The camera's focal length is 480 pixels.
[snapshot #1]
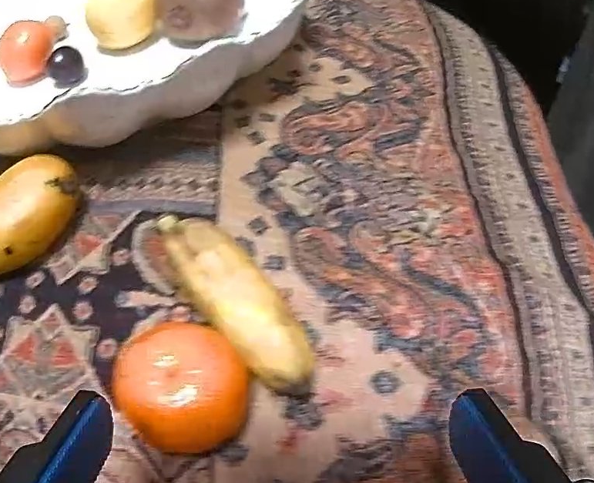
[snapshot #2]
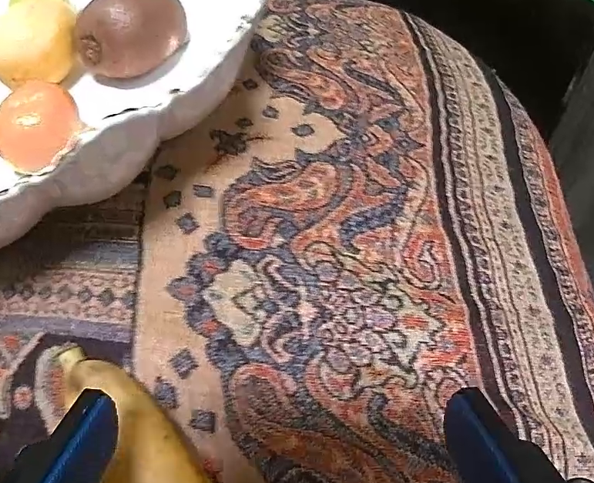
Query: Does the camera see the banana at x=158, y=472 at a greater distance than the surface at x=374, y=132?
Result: No
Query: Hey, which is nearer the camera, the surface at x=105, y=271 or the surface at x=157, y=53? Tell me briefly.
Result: The surface at x=105, y=271 is nearer the lens.
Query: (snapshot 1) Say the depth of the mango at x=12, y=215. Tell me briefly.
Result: 7.3 inches or so.
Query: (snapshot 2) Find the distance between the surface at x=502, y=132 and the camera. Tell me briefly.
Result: 9.5 inches from the camera.
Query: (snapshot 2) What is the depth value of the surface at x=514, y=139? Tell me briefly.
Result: 9.4 inches or so.
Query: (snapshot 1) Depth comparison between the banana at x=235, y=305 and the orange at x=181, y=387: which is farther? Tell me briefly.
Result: My answer is the banana.
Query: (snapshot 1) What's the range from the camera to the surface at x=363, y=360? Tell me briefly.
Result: About 7.1 inches.
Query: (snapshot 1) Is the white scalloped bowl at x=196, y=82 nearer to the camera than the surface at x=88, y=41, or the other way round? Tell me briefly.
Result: Going with the white scalloped bowl at x=196, y=82.
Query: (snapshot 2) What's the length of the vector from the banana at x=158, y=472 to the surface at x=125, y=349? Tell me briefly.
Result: About 2.2 inches apart.
